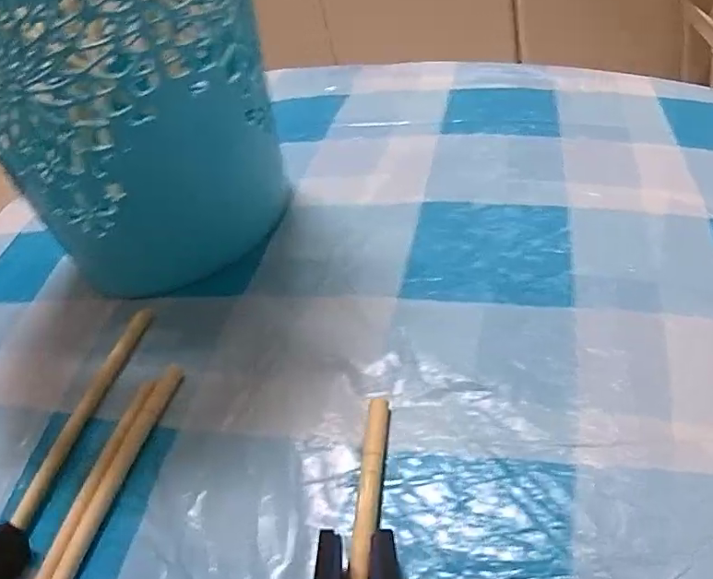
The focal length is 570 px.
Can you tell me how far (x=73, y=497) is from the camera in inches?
6.05

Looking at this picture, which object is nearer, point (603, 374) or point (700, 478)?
point (700, 478)

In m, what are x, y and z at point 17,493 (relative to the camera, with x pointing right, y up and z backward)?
(-0.116, -0.063, -0.158)

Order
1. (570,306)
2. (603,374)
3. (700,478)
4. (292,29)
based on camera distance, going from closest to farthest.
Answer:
(700,478) → (603,374) → (570,306) → (292,29)

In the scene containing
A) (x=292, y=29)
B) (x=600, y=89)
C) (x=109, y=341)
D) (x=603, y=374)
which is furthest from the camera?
(x=292, y=29)

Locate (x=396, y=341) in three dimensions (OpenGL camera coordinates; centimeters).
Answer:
(1.2, -1.6, -17.6)

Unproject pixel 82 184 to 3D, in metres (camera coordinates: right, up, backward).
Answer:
(-0.094, 0.040, -0.181)

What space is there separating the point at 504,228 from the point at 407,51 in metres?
1.019

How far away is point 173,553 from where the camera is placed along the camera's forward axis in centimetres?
13.4

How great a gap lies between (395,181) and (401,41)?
3.195 ft

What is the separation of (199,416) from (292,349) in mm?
37

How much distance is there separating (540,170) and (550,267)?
0.065m

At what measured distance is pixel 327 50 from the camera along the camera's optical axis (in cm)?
116.1

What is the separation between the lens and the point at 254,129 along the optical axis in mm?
210

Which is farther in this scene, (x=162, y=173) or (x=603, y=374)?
(x=162, y=173)

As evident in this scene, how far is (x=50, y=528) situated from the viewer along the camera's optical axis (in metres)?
0.146

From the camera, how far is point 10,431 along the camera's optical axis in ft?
0.592

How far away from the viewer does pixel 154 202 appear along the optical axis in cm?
19.3

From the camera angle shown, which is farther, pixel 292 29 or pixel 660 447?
pixel 292 29

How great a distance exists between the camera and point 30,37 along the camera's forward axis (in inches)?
5.42

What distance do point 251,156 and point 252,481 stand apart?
4.87 inches

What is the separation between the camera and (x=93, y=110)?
0.530 ft

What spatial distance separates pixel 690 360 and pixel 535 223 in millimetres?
80
